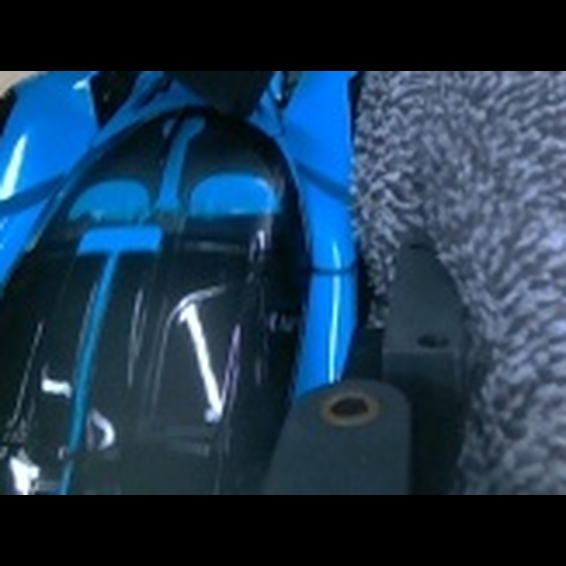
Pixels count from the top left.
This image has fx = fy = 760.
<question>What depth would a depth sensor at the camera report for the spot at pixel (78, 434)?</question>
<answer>9.8 cm.</answer>
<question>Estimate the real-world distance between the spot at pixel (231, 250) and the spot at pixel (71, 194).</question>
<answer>3.2 cm.</answer>
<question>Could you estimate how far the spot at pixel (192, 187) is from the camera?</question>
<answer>12.0 cm.</answer>
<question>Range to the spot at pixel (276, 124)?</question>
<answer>12.4 cm.</answer>
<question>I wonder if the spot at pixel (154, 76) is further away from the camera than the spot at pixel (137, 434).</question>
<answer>Yep.</answer>
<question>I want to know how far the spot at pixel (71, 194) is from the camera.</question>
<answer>12.6 cm.</answer>
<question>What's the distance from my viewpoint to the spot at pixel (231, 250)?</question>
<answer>10.9 cm.</answer>
